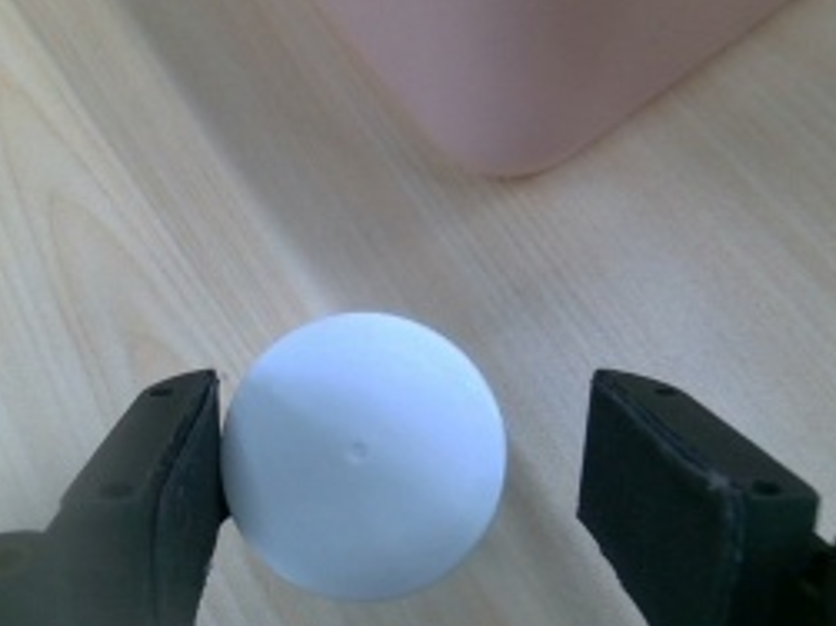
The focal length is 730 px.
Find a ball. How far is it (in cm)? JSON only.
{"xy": [361, 431], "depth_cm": 8.9}
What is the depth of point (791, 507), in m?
0.068
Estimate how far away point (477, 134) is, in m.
0.161
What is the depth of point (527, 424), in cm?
15.2
